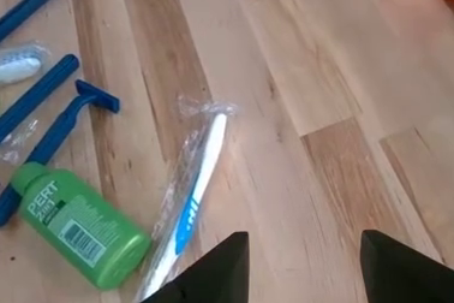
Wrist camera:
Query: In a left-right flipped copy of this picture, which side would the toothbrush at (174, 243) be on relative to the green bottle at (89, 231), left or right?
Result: Left
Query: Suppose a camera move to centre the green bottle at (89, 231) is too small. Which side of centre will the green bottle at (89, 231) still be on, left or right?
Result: Left
